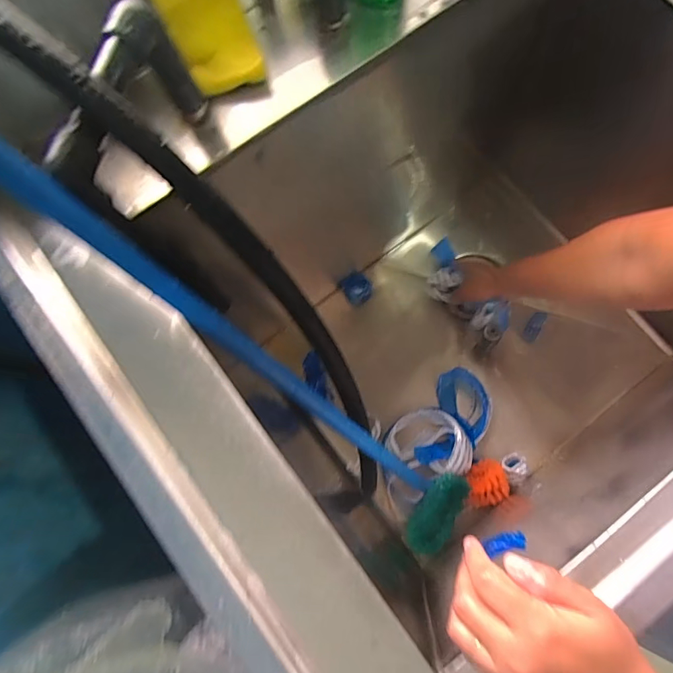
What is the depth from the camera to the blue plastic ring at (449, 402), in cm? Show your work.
Opposite edges: (440, 374), (488, 427)
Real size parallel to the image plane ≈ 11.1 cm
Size in pixels = √((488 − 440)² + (427 − 374)²) = 72 px
Focal length ≈ 440 px
Depth = focal length × real size ÷ size in pixels = 440 × 11.1 ÷ 72 = 67.8 cm
